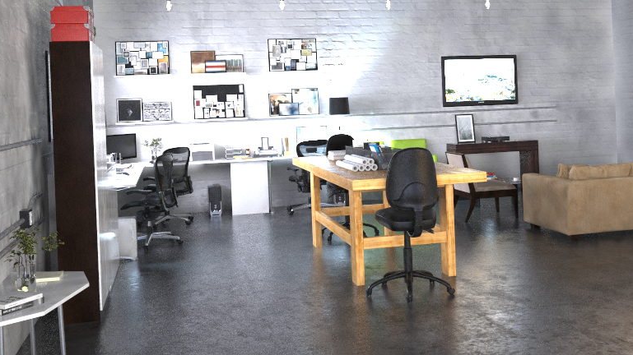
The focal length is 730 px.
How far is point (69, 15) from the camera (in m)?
5.33
